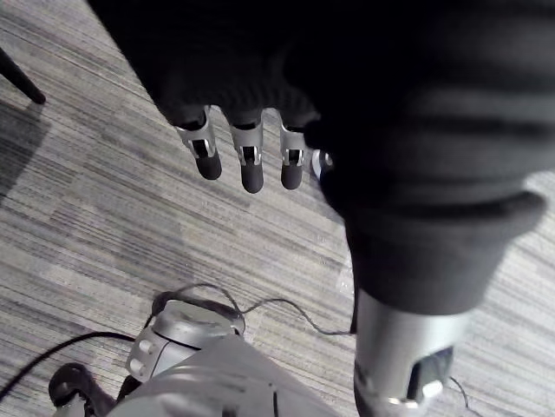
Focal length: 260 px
1. Identify the one closer to the camera: the spot at pixel (401,335) or the spot at pixel (159,227).
the spot at pixel (401,335)
2. Length of the straight line joining the spot at pixel (292,404) and the spot at pixel (401,335) (centimetres)?
11.1 centimeters
3. Work out how far the spot at pixel (253,207) is from the camera's viewpoint. (in centimetres)
58.4 centimeters
